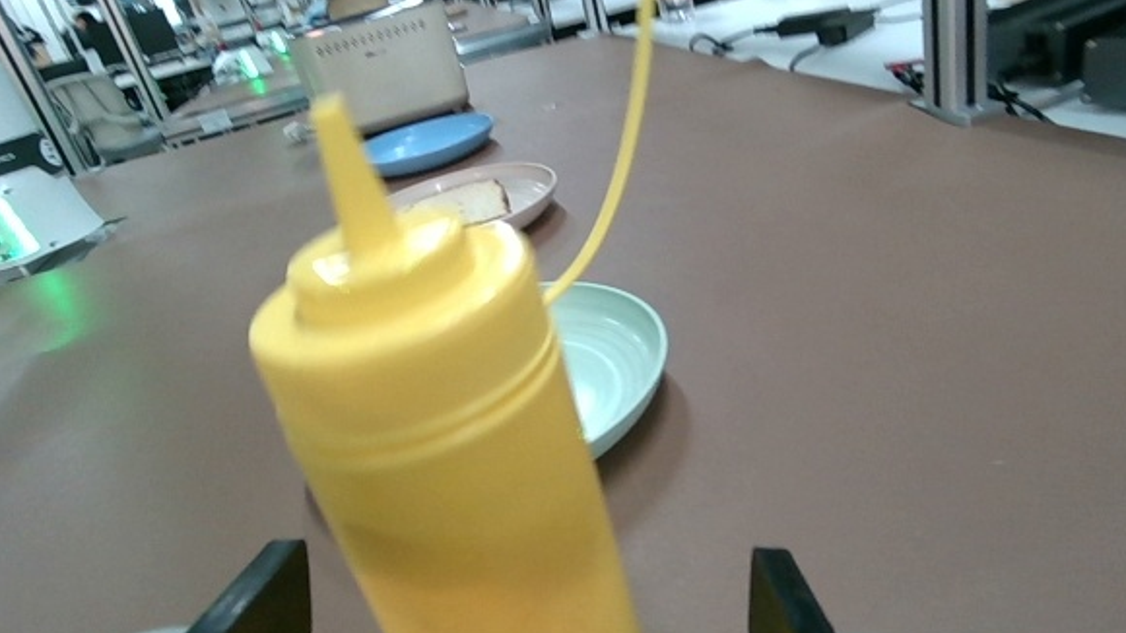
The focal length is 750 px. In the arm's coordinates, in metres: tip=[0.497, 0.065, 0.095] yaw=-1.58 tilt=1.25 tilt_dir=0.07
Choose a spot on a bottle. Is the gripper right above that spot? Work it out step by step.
Bottle: at (408, 350)
Spot straight below the gripper: (537, 564)
Error right in the image ≈ -0.008 m
Error up in the image ≈ -0.005 m (measured parallel to the ground, though from here the point appears above the landing spot)
Image right, in the arm's axes = (cos(yaw), sin(yaw)) = (cos(-1.58), sin(-1.58)) = (-0.009, -1.000)
Image up, in the arm's axes = (-sin(yaw), cos(yaw)) = (1.000, -0.009)
Move = error right × image right + error up × image up = -0.008 × (-0.009, -1.000) + (-0.005) × (1.000, -0.009) = (-0.005, 0.008) m
New position = tip + move = (0.497, 0.065) + (-0.005, 0.008) = (0.492, 0.073) m
Distance to move = √((-0.005)² + 0.008²) = 0.009 m
Lined up (within 0.02 m)? 0.009 < 0.02, so yes
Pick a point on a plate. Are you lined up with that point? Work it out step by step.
Plate: at (614, 340)
Spot straight below the gripper: (537, 564)
Error right in the image ≈ 0.008 m
Error up in the image ≈ 0.249 m
Image right, in the arm's axes = (cos(yaw), sin(yaw)) = (cos(-1.58), sin(-1.58)) = (-0.009, -1.000)
Image up, in the arm's axes = (-sin(yaw), cos(yaw)) = (1.000, -0.009)
Move = error right × image right + error up × image up = 0.008 × (-0.009, -1.000) + 0.249 × (1.000, -0.009) = (0.249, -0.010) m
New position = tip + move = (0.497, 0.065) + (0.249, -0.010) = (0.746, 0.055) m
Distance to move = √(0.249² + (-0.010)²) = 0.249 m
Lined up (within 0.02 m)? 0.249 ≥ 0.02, so no
